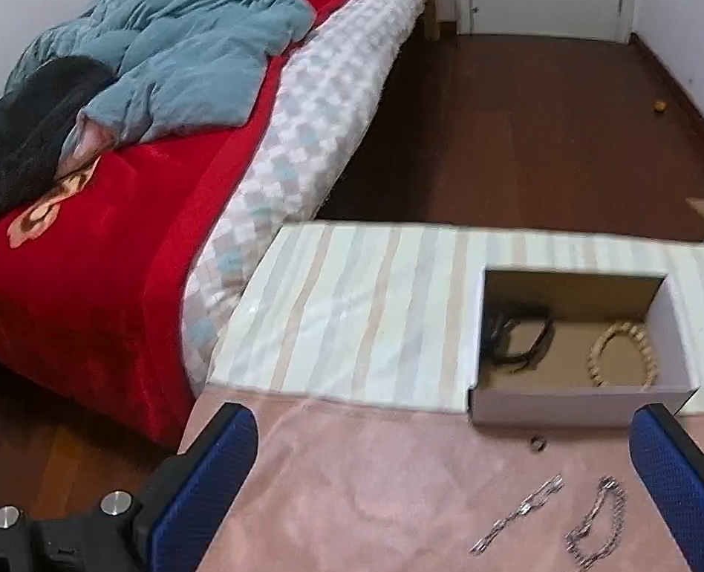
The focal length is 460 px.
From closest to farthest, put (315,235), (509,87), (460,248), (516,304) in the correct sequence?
(516,304) → (460,248) → (315,235) → (509,87)

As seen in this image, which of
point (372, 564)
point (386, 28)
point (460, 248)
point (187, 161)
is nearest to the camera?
point (372, 564)

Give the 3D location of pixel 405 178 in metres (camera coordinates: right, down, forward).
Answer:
(0.151, -0.315, 1.305)

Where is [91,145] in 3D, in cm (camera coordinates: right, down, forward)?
(-49.2, -24.6, 71.2)

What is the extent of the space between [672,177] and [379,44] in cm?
97.9

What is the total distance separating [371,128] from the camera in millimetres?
1521

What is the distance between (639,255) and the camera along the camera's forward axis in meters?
0.435

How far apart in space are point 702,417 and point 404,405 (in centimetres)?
27.6

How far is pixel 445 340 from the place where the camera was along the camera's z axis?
0.423 meters

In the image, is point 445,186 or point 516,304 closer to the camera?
point 516,304

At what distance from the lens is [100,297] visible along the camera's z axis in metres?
0.497

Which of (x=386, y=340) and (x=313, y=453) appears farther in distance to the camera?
(x=386, y=340)

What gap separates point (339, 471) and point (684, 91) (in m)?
1.860

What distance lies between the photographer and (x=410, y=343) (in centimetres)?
42.8

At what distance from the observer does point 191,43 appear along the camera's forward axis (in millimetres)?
748

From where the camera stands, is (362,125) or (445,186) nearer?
(362,125)

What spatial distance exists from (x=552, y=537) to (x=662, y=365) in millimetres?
182

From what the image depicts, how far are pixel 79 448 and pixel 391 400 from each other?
3.008 feet

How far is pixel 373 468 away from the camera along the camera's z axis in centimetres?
35.6

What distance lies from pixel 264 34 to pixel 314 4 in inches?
19.52

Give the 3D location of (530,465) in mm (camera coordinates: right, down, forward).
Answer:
(139, 148, 327)

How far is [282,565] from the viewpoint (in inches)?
12.33

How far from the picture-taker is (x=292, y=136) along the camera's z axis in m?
0.683
